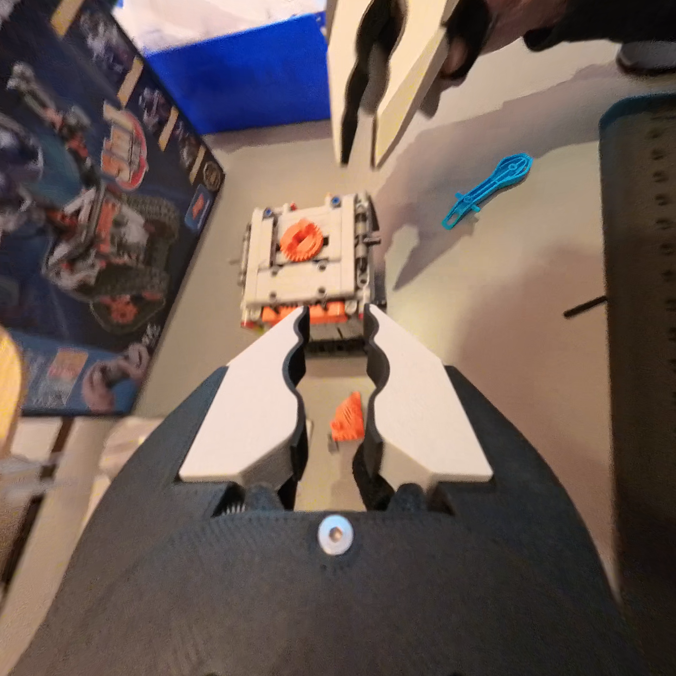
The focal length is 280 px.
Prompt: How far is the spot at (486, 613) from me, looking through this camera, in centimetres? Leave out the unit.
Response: 4.1

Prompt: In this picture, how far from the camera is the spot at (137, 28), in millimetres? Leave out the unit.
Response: 289

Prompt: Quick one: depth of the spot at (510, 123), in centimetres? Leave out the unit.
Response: 28.9

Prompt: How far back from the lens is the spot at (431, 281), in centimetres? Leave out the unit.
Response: 26.5

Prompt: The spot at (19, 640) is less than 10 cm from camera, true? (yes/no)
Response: no

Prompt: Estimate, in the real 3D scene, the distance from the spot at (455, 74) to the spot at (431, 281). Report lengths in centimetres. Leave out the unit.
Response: 14.3

